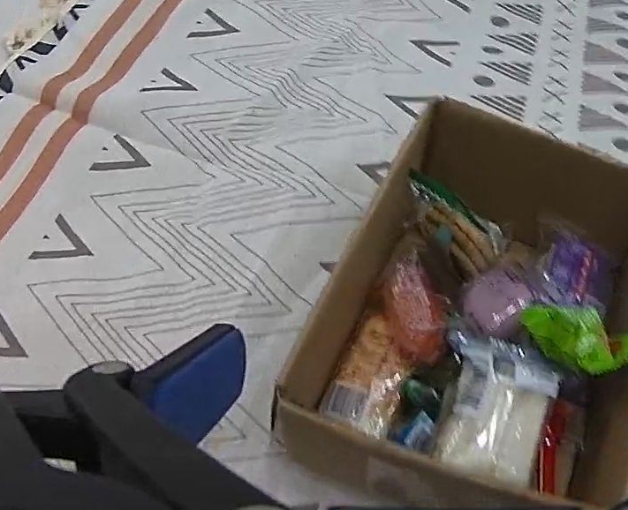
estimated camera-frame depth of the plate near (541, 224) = not in frame
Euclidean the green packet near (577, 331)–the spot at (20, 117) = 16.6 inches
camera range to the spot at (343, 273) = 11.9 inches
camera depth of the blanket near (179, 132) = 18.7 inches
